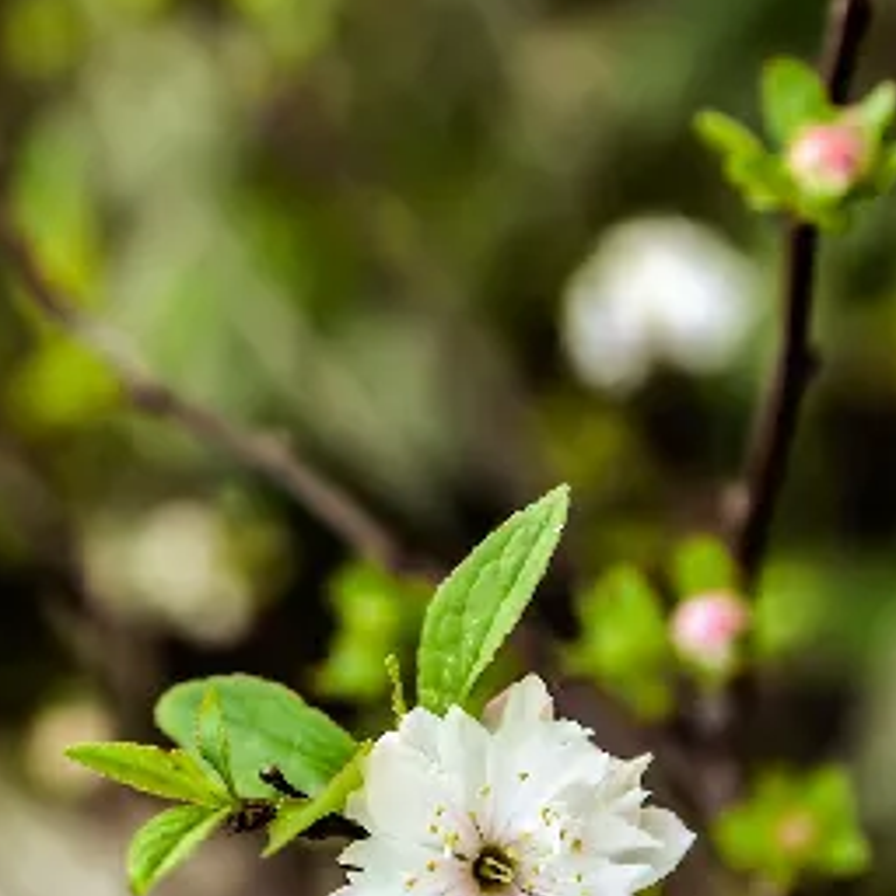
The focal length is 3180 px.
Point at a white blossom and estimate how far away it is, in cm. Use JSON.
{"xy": [498, 869], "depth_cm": 25.5}
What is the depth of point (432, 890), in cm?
25.0
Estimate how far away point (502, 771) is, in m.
0.247
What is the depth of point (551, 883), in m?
0.249
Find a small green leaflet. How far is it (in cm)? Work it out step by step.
Pixel: (484, 600)
Edge pixels: (421, 701), (561, 488)
Span in pixels = √((561 - 421)² + (701 - 488)²) = 255 px
Real span ≈ 2.0 cm
Depth = focal length · real span / span in pixels = 3180 · 2.0 / 255 = 24.9 cm
